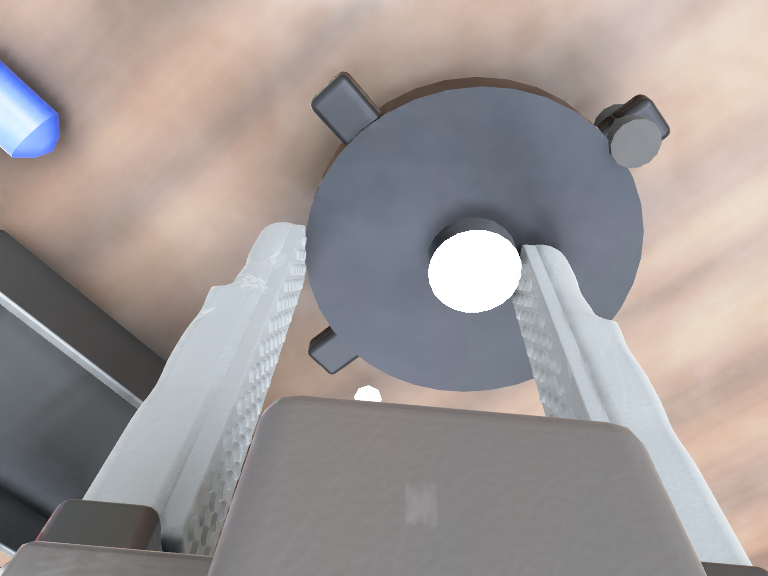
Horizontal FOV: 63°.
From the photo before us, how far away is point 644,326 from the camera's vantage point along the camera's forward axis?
0.216 meters

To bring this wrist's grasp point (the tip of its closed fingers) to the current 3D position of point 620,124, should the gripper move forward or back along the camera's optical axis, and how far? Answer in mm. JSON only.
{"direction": "back", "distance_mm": 20}

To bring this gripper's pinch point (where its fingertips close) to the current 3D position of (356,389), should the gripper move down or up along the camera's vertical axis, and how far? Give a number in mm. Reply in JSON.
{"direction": "down", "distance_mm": 45}

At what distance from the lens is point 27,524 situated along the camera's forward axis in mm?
256

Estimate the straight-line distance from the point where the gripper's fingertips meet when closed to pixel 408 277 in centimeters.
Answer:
0.5

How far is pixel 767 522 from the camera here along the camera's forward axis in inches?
10.28

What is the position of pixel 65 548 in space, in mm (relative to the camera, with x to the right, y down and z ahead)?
(-31, 26, 61)

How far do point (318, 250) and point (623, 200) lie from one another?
0.263ft

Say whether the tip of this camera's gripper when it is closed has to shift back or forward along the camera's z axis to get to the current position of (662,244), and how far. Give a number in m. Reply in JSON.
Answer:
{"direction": "forward", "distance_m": 0.033}

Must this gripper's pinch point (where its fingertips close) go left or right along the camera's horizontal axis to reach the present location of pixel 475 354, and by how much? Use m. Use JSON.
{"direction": "right", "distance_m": 0.020}

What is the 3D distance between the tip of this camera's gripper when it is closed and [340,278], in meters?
0.020

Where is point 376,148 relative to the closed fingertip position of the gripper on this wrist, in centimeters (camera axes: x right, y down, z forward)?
(-0.9, -2.7, -1.5)

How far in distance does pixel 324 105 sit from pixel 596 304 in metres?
0.091

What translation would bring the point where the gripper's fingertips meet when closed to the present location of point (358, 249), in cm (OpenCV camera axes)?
(-1.4, -0.3, -0.2)

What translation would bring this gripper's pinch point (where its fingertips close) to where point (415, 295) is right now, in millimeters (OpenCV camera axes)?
(1, 9, 5)

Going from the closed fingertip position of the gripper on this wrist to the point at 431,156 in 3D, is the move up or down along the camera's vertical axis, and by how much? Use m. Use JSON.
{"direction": "up", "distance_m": 0.026}

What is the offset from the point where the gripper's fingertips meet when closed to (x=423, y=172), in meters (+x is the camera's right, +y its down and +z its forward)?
(0.003, -0.022, -0.012)

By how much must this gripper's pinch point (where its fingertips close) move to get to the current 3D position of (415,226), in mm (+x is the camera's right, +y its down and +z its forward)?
(1, -9, -5)

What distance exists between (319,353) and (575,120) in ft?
0.315

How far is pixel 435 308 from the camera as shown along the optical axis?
0.175 m
